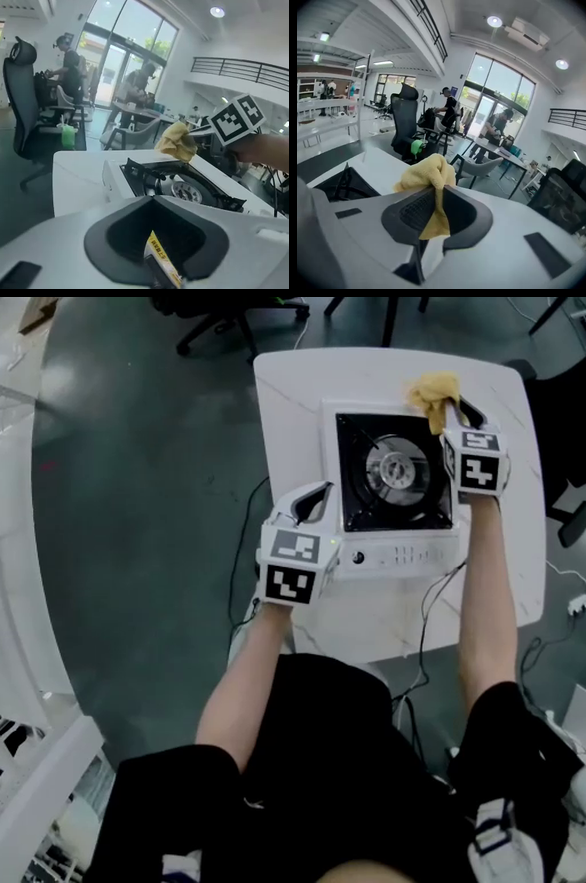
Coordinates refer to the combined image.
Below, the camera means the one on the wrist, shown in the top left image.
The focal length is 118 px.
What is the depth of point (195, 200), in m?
0.216
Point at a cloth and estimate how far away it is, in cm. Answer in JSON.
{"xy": [177, 139], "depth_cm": 32.9}
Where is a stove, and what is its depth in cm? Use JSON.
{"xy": [174, 184], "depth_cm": 24.6}
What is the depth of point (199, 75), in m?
4.452
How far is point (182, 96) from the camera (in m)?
5.176
